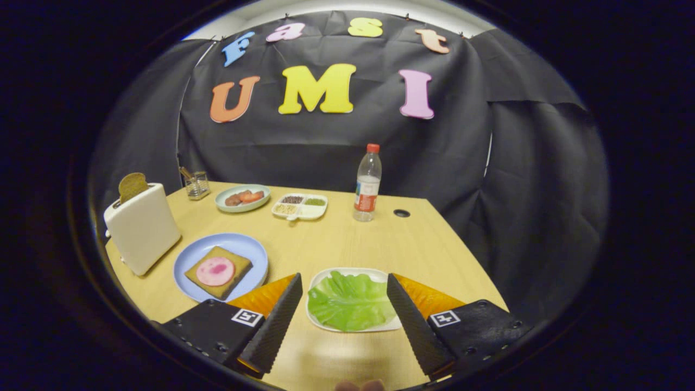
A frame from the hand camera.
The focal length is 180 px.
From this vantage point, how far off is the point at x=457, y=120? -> The point at x=457, y=120 appears at a camera distance of 62.8 centimeters.
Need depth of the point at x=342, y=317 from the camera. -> Seen from the camera, the point at x=342, y=317 lies at a depth of 18.1 centimeters.
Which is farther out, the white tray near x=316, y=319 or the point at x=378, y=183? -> From the camera's viewpoint, the farther of the white tray near x=316, y=319 and the point at x=378, y=183 is the point at x=378, y=183.
